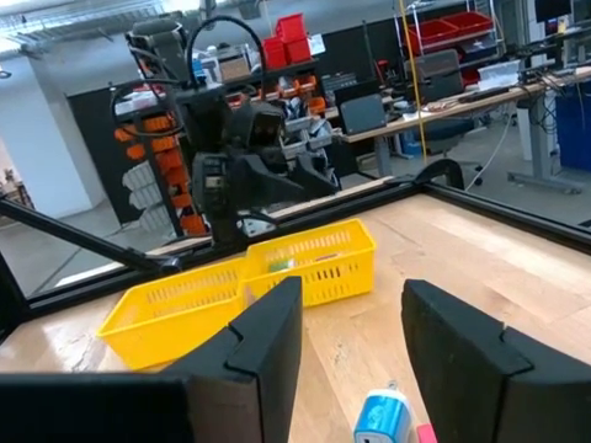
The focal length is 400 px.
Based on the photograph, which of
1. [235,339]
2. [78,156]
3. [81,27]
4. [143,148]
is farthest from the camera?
[78,156]

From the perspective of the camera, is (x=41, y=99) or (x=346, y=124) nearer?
(x=346, y=124)

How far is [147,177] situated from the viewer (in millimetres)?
2710

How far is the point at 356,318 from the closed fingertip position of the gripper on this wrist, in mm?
314

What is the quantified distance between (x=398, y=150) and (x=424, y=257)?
11.306 ft

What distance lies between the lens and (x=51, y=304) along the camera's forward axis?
2.150 feet

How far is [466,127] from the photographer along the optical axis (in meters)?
3.000

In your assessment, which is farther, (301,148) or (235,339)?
(301,148)

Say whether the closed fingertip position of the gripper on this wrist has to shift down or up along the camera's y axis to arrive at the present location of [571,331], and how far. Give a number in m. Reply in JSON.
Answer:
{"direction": "down", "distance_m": 0.069}

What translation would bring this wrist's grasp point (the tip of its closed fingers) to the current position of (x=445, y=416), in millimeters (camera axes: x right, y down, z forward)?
(14, 20, -31)

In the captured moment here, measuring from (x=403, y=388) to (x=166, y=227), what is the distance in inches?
106.93

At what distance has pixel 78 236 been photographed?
0.644 meters

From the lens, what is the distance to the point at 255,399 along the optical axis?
0.186ft

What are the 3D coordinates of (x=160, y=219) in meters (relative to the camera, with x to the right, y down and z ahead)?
(-0.934, -0.013, 2.809)

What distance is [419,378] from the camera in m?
0.090

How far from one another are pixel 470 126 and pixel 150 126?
2.326m

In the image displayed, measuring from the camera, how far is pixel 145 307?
503mm

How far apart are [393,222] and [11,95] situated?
16.820 ft

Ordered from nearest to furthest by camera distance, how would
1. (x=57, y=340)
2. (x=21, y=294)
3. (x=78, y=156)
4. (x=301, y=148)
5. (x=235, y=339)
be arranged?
(x=235, y=339) < (x=57, y=340) < (x=21, y=294) < (x=301, y=148) < (x=78, y=156)

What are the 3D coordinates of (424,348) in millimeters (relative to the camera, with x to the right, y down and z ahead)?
(29, 28, 87)

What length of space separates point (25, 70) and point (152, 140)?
2916 mm

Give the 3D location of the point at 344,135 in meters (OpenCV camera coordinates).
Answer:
(0.274, -0.478, 2.217)

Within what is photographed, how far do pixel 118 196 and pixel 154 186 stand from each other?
1.202m

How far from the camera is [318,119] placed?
7.256ft

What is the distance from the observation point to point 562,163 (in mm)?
2889

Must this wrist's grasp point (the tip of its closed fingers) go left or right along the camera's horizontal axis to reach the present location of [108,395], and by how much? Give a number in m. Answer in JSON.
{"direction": "left", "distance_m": 0.032}

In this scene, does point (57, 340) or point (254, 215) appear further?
point (254, 215)
